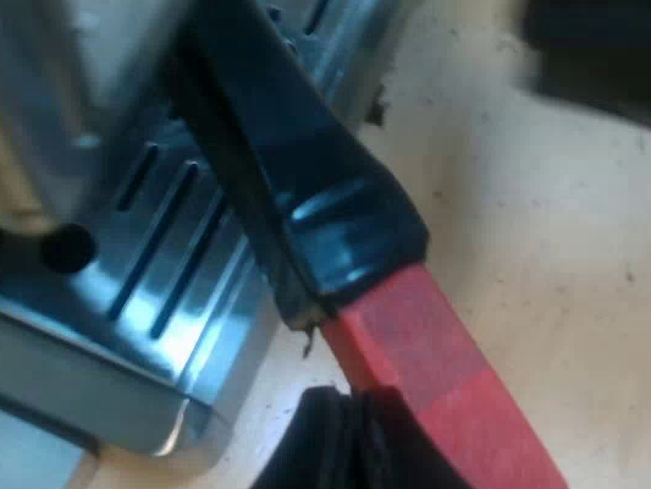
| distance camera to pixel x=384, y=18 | 320 millimetres |
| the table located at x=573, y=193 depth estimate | 373 millimetres |
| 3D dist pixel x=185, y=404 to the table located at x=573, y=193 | 225 millimetres |
